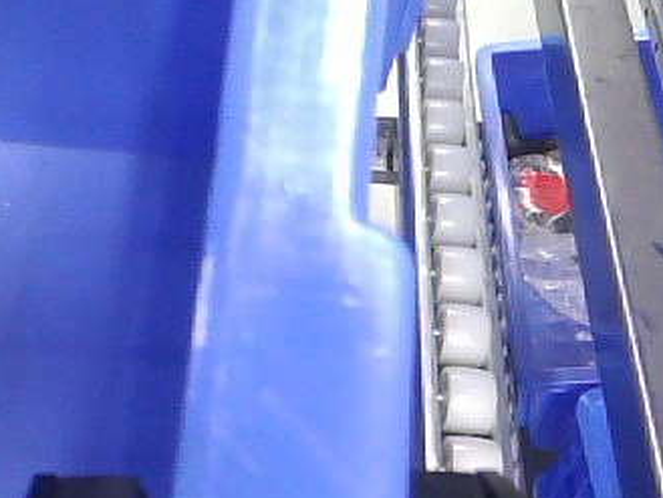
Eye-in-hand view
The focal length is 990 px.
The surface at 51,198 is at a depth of 11.7 inches.
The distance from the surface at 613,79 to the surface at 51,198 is 13.2 inches.
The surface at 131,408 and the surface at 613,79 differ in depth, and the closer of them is the surface at 131,408.
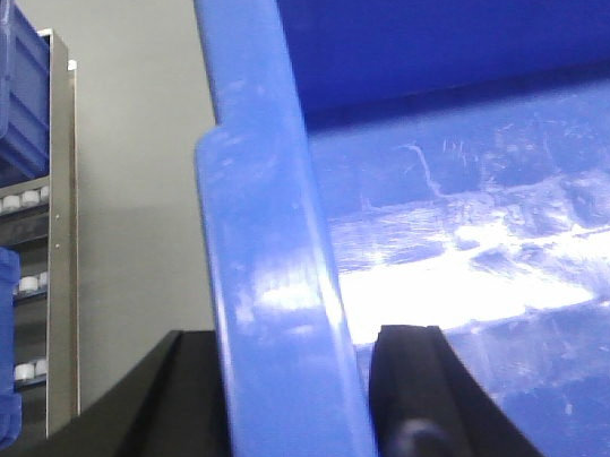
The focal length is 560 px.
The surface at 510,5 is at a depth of 10.4 inches.
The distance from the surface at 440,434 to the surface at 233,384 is 1.2 inches.
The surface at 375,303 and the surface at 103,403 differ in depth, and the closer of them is the surface at 103,403.
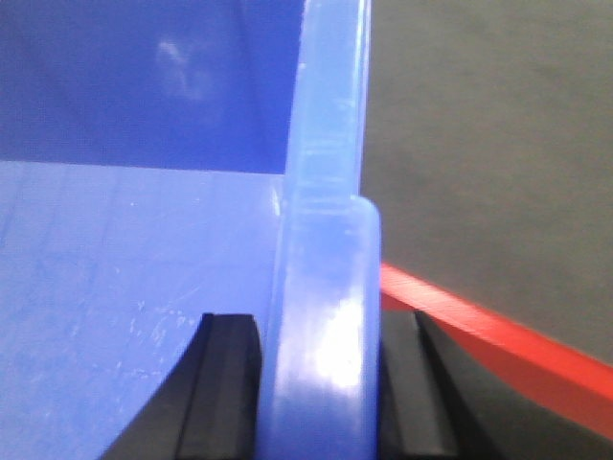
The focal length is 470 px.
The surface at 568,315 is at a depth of 19.0 inches.
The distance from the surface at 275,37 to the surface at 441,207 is 15.5 inches.
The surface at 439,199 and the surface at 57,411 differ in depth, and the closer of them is the surface at 57,411.
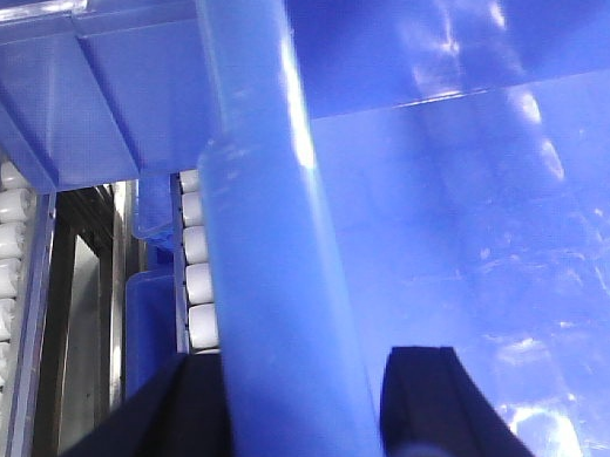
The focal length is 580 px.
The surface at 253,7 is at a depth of 4.8 inches.
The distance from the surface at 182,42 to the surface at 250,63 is 11.2 inches.
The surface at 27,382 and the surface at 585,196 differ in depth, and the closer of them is the surface at 585,196.
